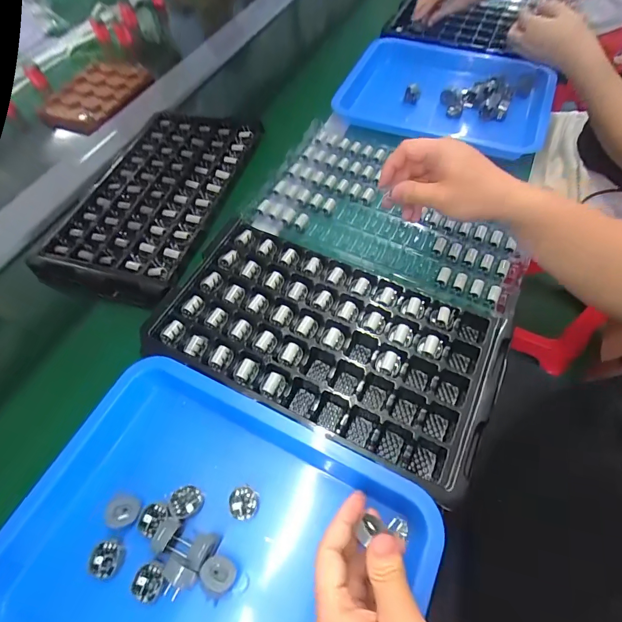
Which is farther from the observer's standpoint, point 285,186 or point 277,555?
point 285,186

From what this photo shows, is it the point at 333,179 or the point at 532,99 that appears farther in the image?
the point at 532,99

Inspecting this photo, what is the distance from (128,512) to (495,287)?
1.449ft

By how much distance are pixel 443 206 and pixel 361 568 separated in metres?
0.34

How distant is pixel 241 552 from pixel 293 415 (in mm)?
123

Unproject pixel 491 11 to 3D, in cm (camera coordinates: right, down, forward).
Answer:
(36.0, -59.8, 73.2)

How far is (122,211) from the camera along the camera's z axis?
53.2cm

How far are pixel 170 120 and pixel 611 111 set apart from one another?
0.89m

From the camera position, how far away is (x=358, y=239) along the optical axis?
18.72 inches

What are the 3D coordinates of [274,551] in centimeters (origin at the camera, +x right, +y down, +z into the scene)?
(-3.2, 21.1, 32.2)

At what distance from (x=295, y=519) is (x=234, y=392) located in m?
0.13

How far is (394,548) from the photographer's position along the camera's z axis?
0.25 meters

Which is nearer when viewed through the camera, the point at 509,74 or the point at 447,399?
the point at 447,399

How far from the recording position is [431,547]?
0.29 m

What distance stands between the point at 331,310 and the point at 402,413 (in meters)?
0.14

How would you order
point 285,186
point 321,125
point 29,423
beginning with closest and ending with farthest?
point 285,186 < point 321,125 < point 29,423

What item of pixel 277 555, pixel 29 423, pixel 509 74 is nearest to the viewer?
pixel 277 555

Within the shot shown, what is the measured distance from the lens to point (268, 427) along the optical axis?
0.35 meters

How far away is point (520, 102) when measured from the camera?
2.062 feet

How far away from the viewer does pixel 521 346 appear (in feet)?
3.51

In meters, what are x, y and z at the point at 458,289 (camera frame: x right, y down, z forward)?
(0.175, -0.025, 0.435)

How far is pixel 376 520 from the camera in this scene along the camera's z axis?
0.919 feet

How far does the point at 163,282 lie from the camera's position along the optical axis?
0.46 m
